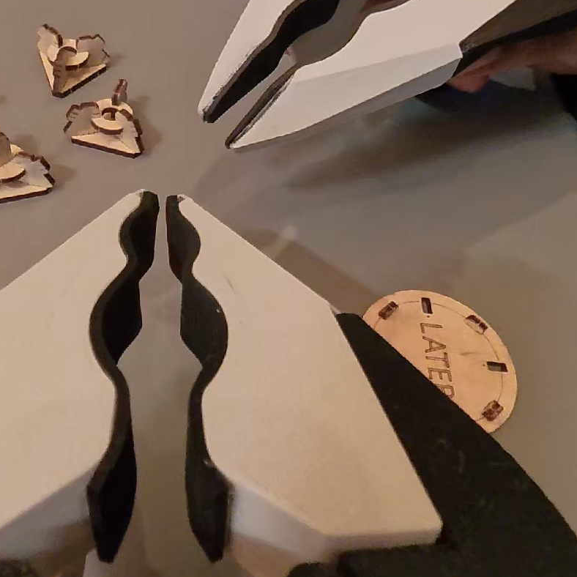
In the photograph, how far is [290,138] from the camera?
0.568 ft

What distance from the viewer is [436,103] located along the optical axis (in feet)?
0.936

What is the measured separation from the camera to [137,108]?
23.9cm

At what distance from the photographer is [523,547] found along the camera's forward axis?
7.1 centimetres

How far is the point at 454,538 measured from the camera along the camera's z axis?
71 millimetres

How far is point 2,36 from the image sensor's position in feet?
0.790

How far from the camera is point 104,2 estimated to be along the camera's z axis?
0.883ft
